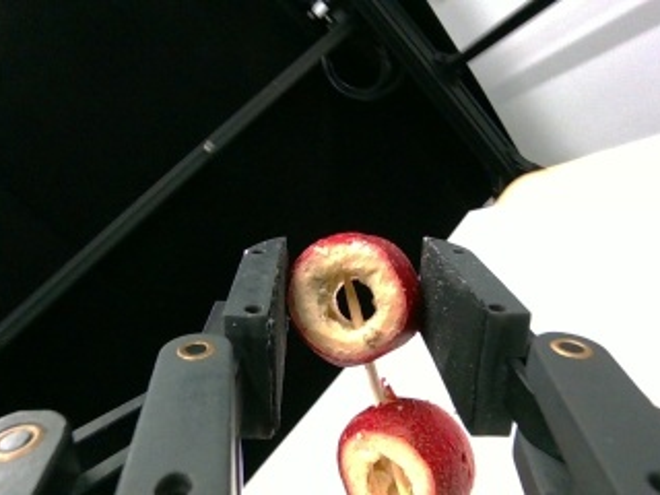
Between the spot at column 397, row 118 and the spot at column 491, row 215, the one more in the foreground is the spot at column 491, row 215.
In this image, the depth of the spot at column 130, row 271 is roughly 109.2 centimetres.
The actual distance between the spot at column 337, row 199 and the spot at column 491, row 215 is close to 76.6 centimetres.
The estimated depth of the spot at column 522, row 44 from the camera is 144.2 centimetres.
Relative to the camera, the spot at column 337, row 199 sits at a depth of 132.1 centimetres.
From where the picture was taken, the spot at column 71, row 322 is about 103.3 centimetres away.
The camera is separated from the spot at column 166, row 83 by 115.8 centimetres.
